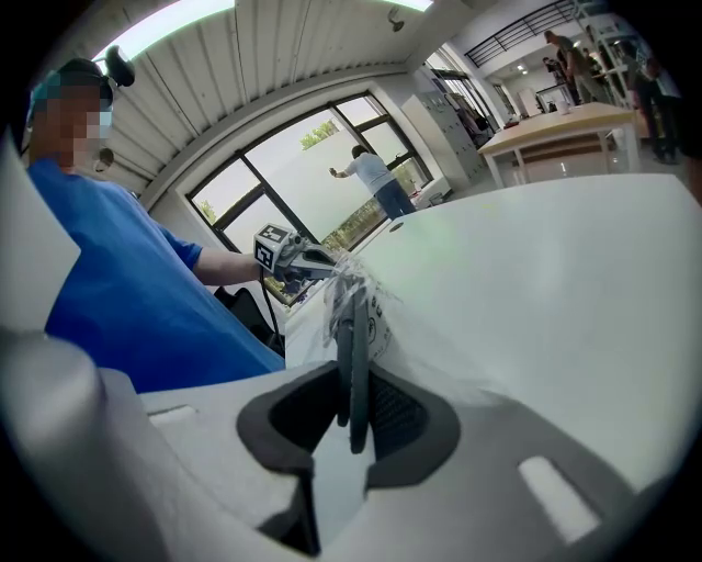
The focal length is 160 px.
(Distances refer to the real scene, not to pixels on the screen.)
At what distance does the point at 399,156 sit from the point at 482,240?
3316 millimetres

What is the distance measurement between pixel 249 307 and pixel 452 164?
11.594 ft

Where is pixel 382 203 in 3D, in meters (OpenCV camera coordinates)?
(0.416, -1.116, 2.197)

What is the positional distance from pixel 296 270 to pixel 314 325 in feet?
0.478

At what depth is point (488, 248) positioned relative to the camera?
0.199 m

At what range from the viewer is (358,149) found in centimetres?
184.2

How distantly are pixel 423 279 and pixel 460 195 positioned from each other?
310.6 cm

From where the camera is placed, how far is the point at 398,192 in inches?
82.53

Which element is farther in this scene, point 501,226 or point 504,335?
point 501,226

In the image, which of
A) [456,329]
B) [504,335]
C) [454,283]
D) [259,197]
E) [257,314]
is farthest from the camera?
[259,197]

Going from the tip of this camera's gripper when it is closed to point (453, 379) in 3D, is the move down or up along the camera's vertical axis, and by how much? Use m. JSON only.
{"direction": "down", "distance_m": 0.033}

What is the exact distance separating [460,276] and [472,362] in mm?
125

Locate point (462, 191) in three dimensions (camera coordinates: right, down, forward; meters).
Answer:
(1.964, -1.629, 2.434)

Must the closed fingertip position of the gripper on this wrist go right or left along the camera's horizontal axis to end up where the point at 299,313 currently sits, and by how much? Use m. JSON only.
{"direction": "left", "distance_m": 0.172}

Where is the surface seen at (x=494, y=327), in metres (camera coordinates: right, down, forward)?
(0.136, 0.044, 0.127)

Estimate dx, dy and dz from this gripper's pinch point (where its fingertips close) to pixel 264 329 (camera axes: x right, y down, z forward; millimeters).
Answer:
(-592, 272, 920)

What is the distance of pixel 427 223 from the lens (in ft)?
1.352

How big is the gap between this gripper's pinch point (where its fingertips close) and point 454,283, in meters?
0.181

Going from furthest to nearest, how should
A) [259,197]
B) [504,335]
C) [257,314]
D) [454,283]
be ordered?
[259,197] > [257,314] > [454,283] > [504,335]

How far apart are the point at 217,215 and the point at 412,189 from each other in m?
3.194

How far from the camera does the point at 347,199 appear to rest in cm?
240.0

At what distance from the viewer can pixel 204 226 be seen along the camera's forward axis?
1695mm

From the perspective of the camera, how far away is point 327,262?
356mm

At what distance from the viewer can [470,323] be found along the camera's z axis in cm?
15.0

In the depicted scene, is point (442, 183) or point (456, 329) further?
point (442, 183)

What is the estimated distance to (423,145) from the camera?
237.5cm

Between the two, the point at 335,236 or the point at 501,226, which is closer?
the point at 501,226
